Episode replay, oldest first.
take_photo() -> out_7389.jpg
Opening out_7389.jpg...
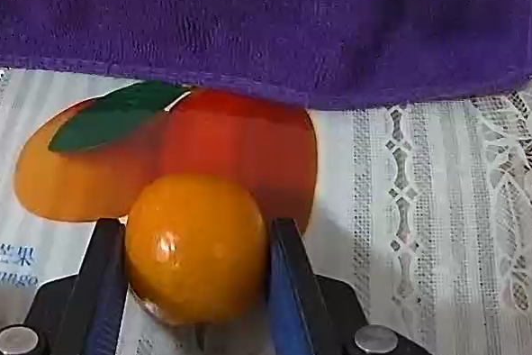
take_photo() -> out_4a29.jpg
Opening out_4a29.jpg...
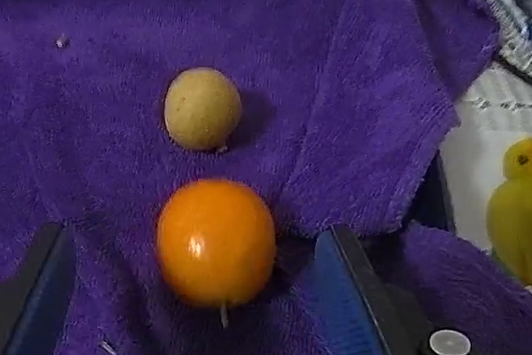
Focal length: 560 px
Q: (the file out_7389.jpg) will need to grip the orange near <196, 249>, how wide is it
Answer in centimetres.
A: The width of the orange near <196, 249> is 2.8 centimetres.
